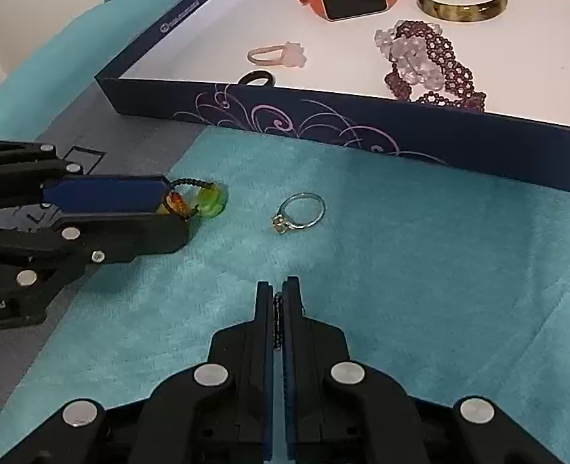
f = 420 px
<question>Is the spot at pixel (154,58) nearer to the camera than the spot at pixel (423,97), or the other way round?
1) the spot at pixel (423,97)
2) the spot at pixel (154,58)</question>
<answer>1</answer>
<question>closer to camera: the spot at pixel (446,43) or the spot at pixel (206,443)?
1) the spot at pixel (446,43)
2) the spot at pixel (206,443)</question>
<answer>2</answer>
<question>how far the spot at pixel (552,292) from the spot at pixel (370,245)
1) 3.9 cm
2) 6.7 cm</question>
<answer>2</answer>
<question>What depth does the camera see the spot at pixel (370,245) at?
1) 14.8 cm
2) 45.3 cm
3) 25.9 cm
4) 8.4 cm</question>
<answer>1</answer>
